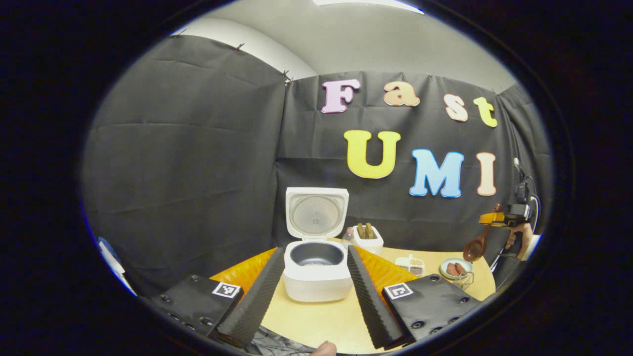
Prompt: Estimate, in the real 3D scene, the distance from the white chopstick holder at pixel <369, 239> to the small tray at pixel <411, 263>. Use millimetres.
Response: Approximately 307 millimetres

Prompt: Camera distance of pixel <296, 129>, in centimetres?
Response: Approximately 120.5 centimetres

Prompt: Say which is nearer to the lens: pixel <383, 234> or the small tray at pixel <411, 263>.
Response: The small tray at pixel <411, 263>

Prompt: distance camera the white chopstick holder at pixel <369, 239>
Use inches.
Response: Approximately 27.5 inches

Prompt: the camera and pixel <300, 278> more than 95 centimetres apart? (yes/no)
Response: No

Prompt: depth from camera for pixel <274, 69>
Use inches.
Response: Approximately 42.2 inches

